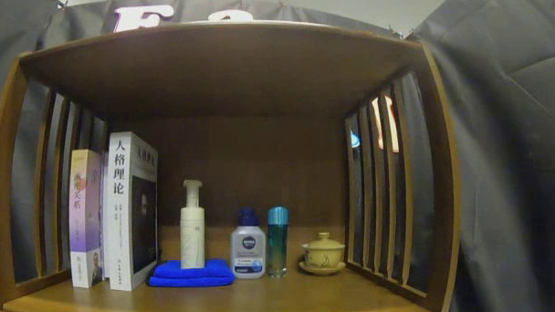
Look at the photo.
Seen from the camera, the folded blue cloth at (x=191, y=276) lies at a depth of 40 centimetres.
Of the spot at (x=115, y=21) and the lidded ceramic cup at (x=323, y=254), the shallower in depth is the lidded ceramic cup at (x=323, y=254).
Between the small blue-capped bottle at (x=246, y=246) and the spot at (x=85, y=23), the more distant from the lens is the spot at (x=85, y=23).
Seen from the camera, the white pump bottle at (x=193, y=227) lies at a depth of 48 centimetres.
